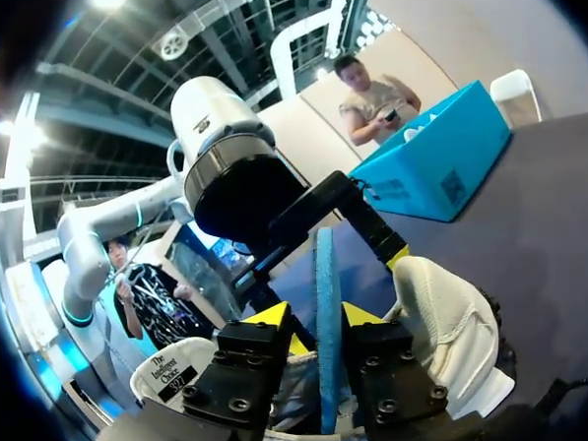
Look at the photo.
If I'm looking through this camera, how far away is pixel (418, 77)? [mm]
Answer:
1554 millimetres
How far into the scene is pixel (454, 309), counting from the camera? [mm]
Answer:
62 millimetres
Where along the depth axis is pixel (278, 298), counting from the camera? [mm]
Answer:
162 millimetres
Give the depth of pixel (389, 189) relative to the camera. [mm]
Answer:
390 millimetres
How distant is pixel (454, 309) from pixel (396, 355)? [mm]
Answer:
32 millimetres
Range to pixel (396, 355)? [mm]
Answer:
61 millimetres
